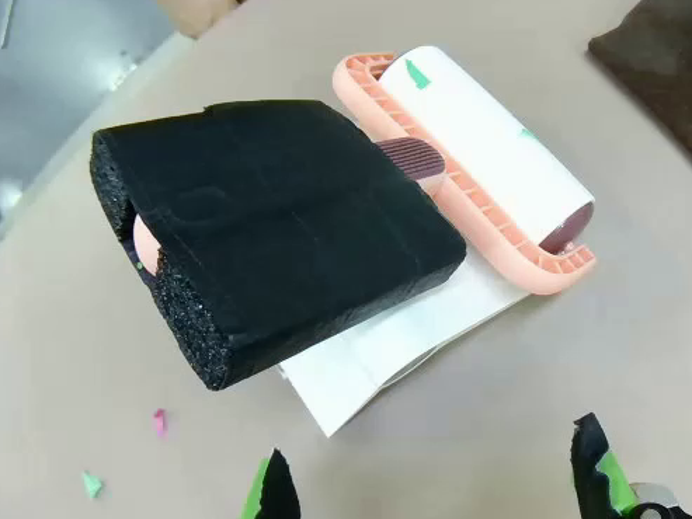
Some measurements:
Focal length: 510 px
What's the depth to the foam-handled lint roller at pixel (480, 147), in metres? 0.193 m
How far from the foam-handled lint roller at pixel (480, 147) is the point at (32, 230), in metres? 0.311 m
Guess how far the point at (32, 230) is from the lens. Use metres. 0.324 m
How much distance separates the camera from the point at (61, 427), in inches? 11.2 in
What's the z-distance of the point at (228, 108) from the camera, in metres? 0.148 m
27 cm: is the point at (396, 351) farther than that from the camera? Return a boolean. false
